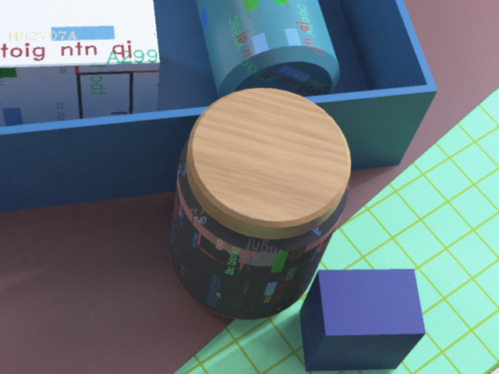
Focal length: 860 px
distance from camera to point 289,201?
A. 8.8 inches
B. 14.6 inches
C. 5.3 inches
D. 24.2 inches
B. 14.6 inches
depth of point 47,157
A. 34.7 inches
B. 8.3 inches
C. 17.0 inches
C. 17.0 inches
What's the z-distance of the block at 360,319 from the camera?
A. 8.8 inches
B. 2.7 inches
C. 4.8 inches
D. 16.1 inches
D. 16.1 inches
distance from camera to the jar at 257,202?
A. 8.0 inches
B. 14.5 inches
B. 14.5 inches
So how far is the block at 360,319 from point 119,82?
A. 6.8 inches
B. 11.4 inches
A. 6.8 inches
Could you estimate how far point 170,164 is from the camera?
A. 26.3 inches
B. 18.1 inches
B. 18.1 inches
